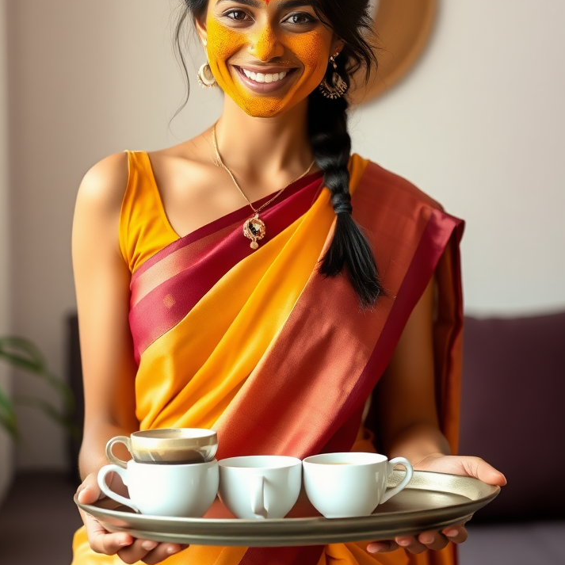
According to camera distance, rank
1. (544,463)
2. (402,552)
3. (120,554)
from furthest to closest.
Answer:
(544,463), (402,552), (120,554)

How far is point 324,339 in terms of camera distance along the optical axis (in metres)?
1.25

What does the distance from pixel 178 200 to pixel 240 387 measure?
271mm

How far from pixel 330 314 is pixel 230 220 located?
0.61 ft

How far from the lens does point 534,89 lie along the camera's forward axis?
305 cm

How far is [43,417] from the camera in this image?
10.0ft

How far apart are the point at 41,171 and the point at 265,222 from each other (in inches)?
71.3

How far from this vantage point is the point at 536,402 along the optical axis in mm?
2722

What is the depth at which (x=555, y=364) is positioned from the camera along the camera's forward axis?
9.06 ft

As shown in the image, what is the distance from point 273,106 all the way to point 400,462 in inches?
17.9

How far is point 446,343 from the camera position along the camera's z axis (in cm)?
144

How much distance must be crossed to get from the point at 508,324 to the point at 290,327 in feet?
5.57

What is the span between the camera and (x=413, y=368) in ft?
4.56

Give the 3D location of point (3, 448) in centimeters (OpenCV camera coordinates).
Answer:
(-81, 48, 295)

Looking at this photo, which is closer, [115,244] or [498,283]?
[115,244]

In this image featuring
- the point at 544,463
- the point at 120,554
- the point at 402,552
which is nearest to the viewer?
the point at 120,554

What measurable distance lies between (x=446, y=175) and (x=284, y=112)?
5.93 feet

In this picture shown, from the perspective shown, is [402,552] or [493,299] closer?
[402,552]

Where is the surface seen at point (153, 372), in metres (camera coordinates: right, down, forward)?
(-0.16, 0.11, 1.26)

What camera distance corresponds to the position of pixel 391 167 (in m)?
3.06

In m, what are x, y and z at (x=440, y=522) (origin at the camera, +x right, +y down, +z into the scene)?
(0.16, 0.25, 1.05)

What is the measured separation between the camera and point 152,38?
295 cm
